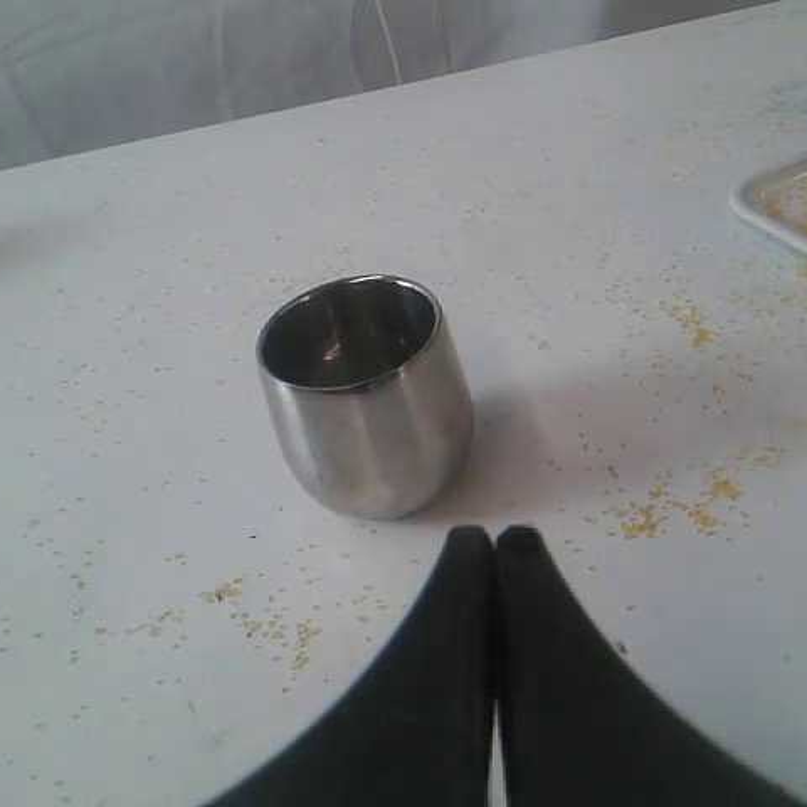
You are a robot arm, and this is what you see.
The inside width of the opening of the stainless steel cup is 2.4 inches.
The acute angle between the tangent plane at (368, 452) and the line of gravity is 1 degree.
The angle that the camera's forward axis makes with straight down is 50 degrees.
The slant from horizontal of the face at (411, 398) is 86 degrees.
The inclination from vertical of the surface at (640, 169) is 90 degrees.
